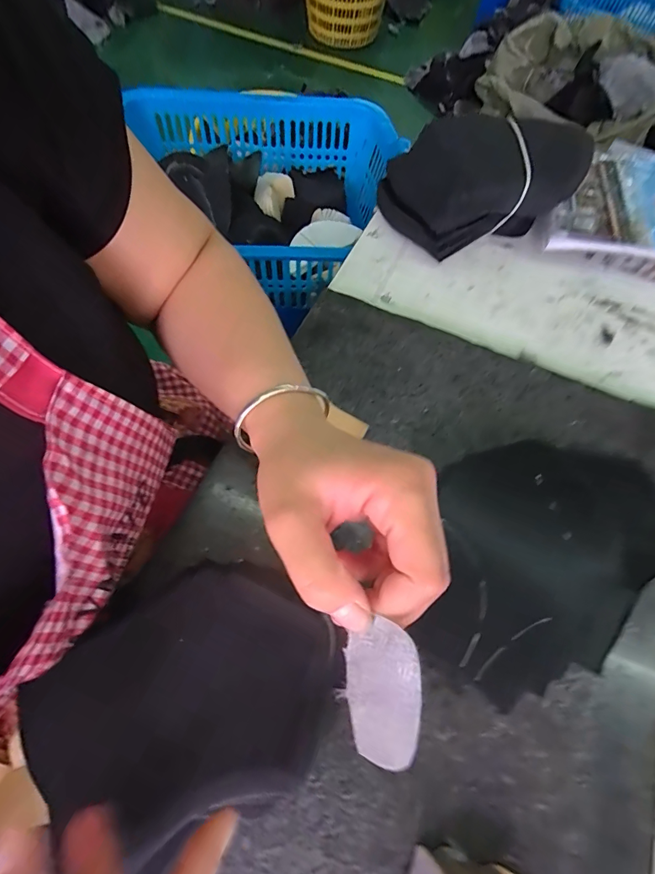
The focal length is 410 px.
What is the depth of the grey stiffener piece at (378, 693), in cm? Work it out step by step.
Opposite edges: (382, 617), (386, 770)
Real size ≈ 6.5 cm
Size in pixels = sqrt((386 - 382)^2 + (770 - 617)^2) = 153 px
Distance from the camera = focal length * real size / size in pixels = 410 * 6.5 / 153 = 17.4 cm
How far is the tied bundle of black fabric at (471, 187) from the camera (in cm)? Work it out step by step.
Opposite edges: (378, 209), (594, 140)
Real size ≈ 26.3 cm
Size in pixels = sqrt((594 - 378)^2 + (209 - 140)^2) = 227 px
Distance from the camera = focal length * real size / size in pixels = 410 * 26.3 / 227 = 47.5 cm
